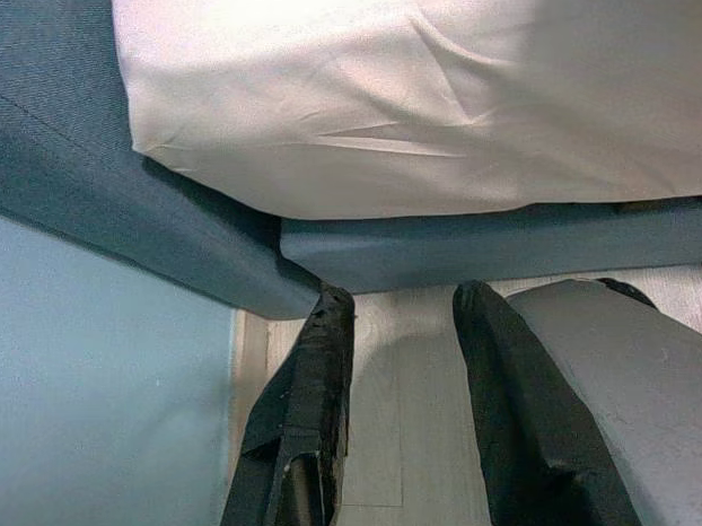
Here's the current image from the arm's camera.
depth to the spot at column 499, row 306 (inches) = 3
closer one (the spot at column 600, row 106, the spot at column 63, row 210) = spot at column 600, row 106
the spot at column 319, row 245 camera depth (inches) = 18
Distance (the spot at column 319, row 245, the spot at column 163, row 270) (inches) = 6
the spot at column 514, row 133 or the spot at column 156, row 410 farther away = spot at column 156, row 410
